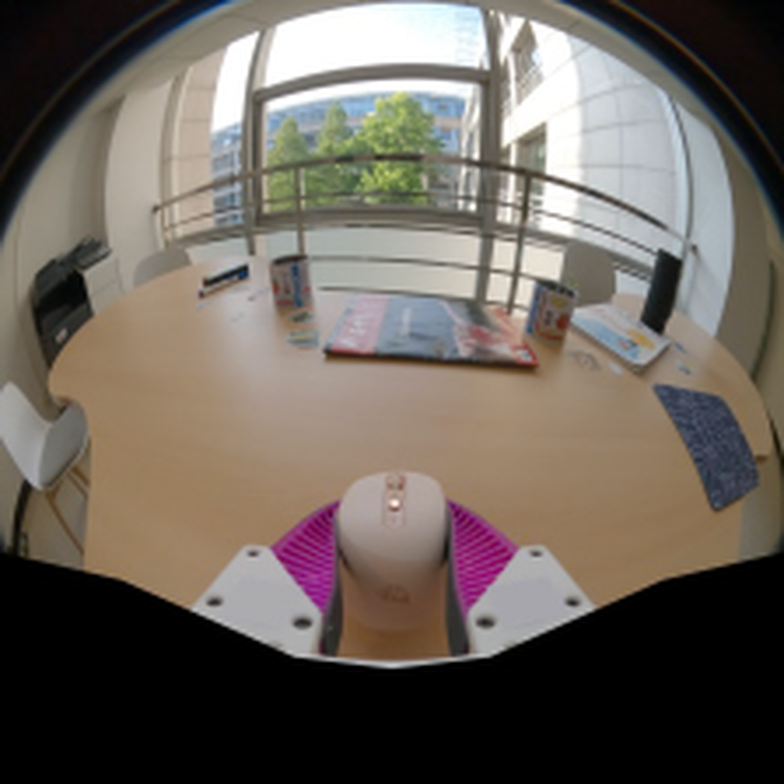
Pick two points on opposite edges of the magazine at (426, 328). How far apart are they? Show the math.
True size ≈ 28.2 cm
Edge pixels: (339, 321), (524, 336)
Size in pixels = √((524 − 339)² + (336 − 321)²) = 186 px
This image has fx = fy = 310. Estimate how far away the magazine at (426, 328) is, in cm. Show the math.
Distance from the camera = focal length × true size / size in pixels = 310 × 28.2 / 186 = 47.0 cm
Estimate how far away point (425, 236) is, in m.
1.624
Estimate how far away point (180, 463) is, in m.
0.239
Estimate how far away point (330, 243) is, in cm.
172.4
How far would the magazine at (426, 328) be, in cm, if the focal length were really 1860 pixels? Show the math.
Distance from the camera = focal length × true size / size in pixels = 1860 × 28.2 / 186 = 282.0 cm
